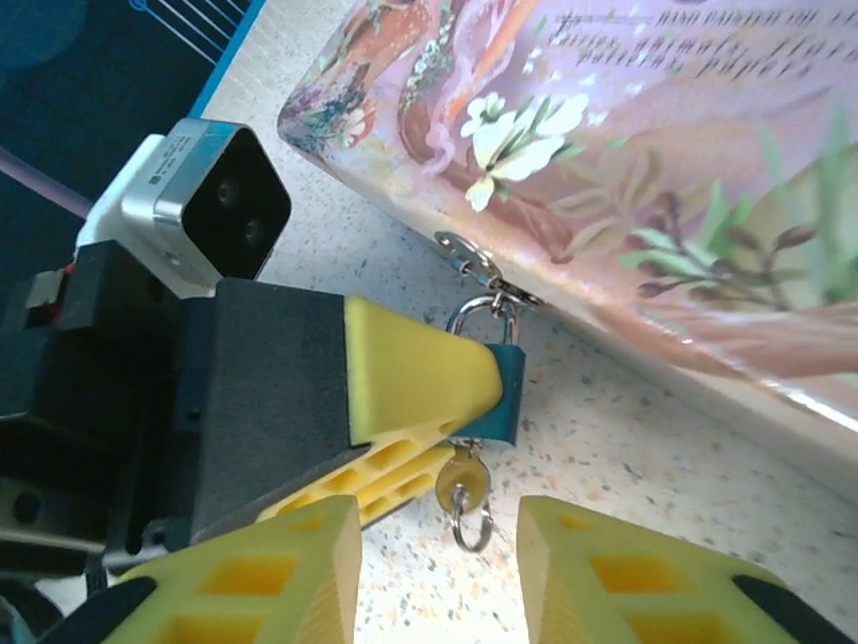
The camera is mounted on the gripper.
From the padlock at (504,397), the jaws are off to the left as seen in the photo.
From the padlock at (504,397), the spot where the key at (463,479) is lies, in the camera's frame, 1 centimetre left, 2 centimetres down and 0 centimetres back.
